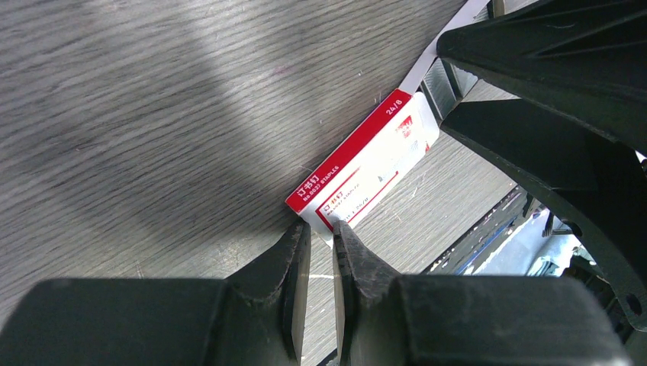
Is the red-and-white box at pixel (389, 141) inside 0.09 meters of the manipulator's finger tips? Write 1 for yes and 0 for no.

1

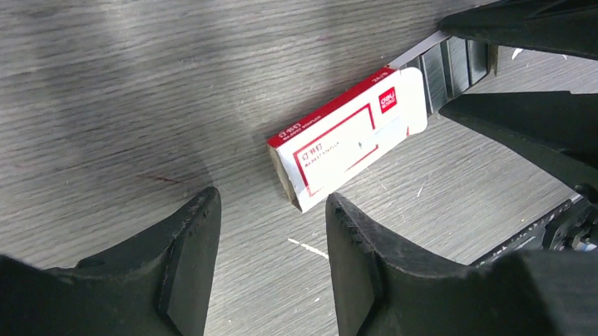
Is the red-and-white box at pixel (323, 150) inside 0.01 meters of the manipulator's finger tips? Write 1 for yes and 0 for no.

0

